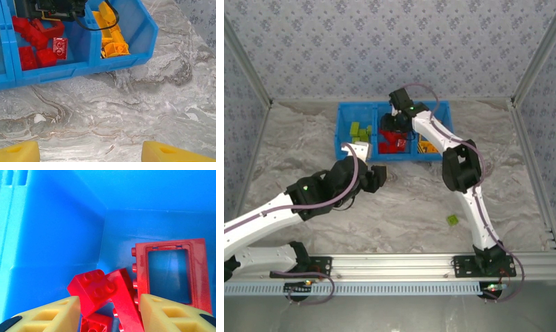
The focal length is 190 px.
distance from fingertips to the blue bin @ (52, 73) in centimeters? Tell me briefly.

27.3cm, roughly.

